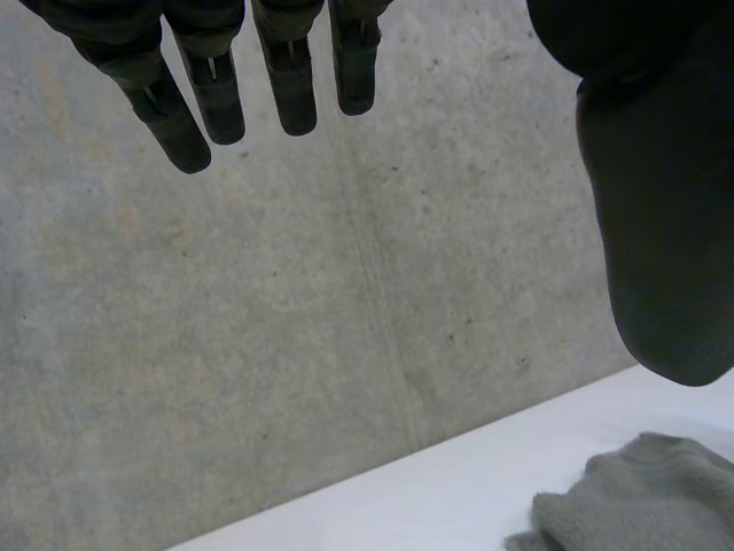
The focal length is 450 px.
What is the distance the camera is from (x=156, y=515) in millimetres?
594

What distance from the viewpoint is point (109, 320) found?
581mm

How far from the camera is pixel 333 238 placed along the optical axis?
0.655 m

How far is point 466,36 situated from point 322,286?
0.457 metres

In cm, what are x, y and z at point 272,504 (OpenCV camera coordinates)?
(-13.5, 31.7, 63.0)

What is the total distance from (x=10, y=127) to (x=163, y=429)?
426mm

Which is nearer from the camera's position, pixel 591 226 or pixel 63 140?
pixel 63 140

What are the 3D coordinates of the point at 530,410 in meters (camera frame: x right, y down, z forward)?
(0.262, 0.211, 0.723)

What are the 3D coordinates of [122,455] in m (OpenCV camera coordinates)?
(-0.322, 0.230, 0.584)

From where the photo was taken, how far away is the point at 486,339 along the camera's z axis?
0.718 meters

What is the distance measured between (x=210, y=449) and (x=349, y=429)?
0.637ft

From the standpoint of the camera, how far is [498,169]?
0.723 metres

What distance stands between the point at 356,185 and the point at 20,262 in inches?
17.53

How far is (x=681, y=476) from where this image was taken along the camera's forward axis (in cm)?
42.5

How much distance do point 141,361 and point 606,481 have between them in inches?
22.27

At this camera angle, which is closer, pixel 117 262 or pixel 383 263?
pixel 117 262

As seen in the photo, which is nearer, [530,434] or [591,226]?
[530,434]

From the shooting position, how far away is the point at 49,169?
564mm

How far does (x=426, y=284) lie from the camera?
69.1cm

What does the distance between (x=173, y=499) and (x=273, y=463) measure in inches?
5.39

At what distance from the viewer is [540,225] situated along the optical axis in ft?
2.435
